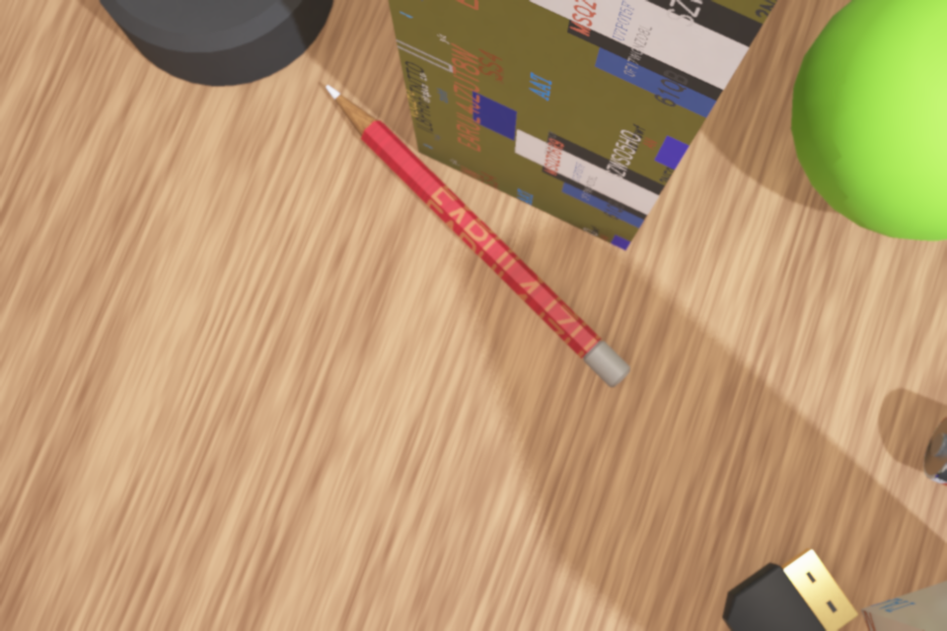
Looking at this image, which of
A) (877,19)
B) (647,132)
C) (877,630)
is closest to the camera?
(647,132)

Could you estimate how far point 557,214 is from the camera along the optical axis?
32.7cm

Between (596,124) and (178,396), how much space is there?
0.16 m

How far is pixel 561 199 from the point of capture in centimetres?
31.0

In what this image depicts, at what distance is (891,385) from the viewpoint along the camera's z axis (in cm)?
32.3

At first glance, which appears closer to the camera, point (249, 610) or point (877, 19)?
point (877, 19)

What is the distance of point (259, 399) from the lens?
1.066ft

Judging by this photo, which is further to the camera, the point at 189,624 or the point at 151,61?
the point at 151,61

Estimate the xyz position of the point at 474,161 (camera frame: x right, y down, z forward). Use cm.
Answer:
(0.0, -4.6, 31.5)

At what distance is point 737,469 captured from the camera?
0.32 meters

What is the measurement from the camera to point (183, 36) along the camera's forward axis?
12.11 inches

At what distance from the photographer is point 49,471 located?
32.2 centimetres

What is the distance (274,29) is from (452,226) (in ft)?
0.26

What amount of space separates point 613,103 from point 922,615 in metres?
0.17

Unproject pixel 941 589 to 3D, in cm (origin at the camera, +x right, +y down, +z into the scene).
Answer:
(13.6, 8.0, 30.5)

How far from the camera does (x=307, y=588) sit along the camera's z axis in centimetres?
31.6

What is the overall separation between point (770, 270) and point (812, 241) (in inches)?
0.65
